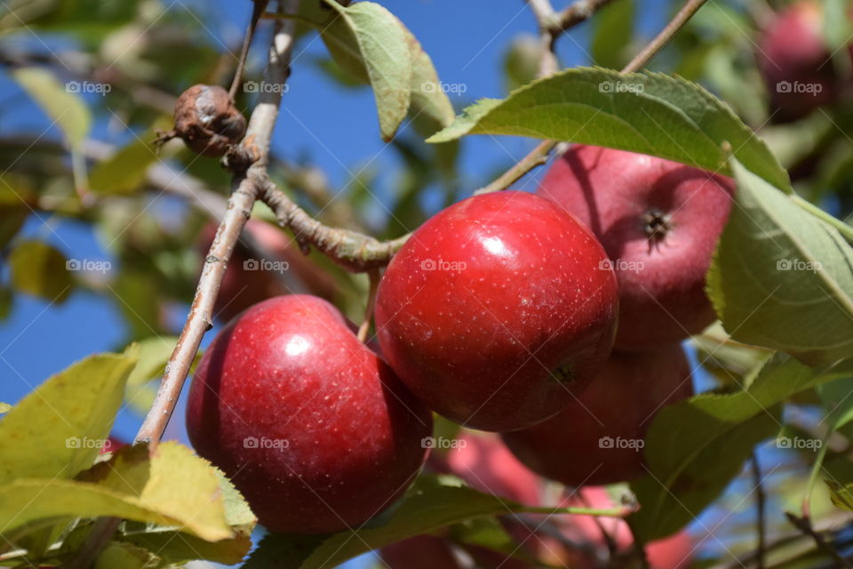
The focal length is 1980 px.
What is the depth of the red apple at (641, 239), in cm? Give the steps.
Edges: (630, 151), (630, 351)
Physical span ≈ 5.7 cm
Span in pixels = 351 - 151 = 200 px
Depth = focal length × physical span / span in pixels = 1980 × 5.7 / 200 = 56.4 cm
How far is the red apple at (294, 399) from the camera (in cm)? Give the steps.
Edges: (221, 330), (382, 510)
Physical span ≈ 6.5 cm
Span in pixels = √((382 - 221)² + (510 - 330)²) = 241 px
Depth = focal length × physical span / span in pixels = 1980 × 6.5 / 241 = 53.4 cm
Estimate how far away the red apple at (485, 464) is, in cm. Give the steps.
Edges: (435, 452), (537, 505)
Physical span ≈ 4.7 cm
Span in pixels = √((537 - 435)² + (505 - 452)²) = 115 px
Depth = focal length × physical span / span in pixels = 1980 × 4.7 / 115 = 80.9 cm
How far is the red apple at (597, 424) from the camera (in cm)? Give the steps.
Edges: (528, 467), (685, 352)
Physical span ≈ 5.8 cm
Span in pixels = √((685 - 528)² + (467 - 352)²) = 195 px
Depth = focal length × physical span / span in pixels = 1980 × 5.8 / 195 = 58.9 cm
